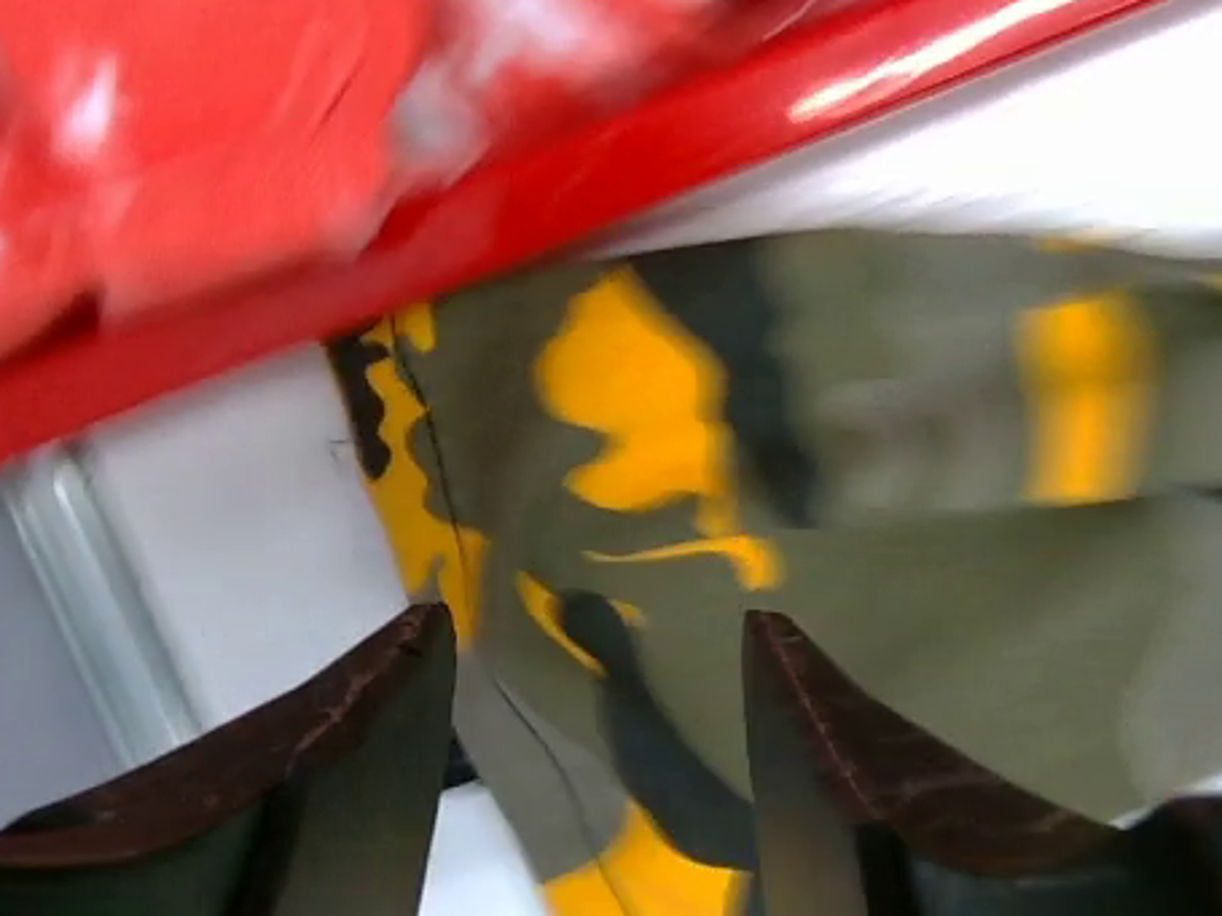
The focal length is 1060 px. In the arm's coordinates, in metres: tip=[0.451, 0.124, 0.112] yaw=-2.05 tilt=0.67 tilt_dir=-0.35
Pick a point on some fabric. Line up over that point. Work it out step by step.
Fabric: pixel (1126, 514)
Spot straight below the gripper: (647, 515)
Error right in the image: about 0.101 m
Error up in the image: about 0.002 m
Image right, in the arm's axes = (cos(yaw), sin(yaw)) = (cos(-2.05), sin(-2.05)) = (-0.461, -0.887)
Image up, in the arm's axes = (-sin(yaw), cos(yaw)) = (0.887, -0.461)
Move = error right * image right + error up * image up = 0.101 * (-0.461, -0.887) + 0.002 * (0.887, -0.461) = (-0.045, -0.091) m
Target = tip + move = (0.451, 0.124) + (-0.045, -0.091) = (0.406, 0.033) m
Distance to move = sqrt((-0.045)^2 + (-0.091)^2) = 0.102 m
Already lined up (within 0.02 m)? 0.102 >= 0.02, so no
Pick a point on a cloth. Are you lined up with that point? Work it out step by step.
Cloth: pixel (208, 57)
Spot straight below the gripper: (647, 515)
Error right in the image: about -0.061 m
Error up in the image: about 0.083 m
Image right, in the arm's axes = (cos(yaw), sin(yaw)) = (cos(-2.05), sin(-2.05)) = (-0.461, -0.887)
Image up, in the arm's axes = (-sin(yaw), cos(yaw)) = (0.887, -0.461)
Move = error right * image right + error up * image up = -0.061 * (-0.461, -0.887) + 0.083 * (0.887, -0.461) = (0.102, 0.016) m
Target = tip + move = (0.451, 0.124) + (0.102, 0.016) = (0.553, 0.140) m
Distance to move = sqrt(0.102^2 + 0.016^2) = 0.103 m
Lined up (within 0.02 m)? 0.103 >= 0.02, so no
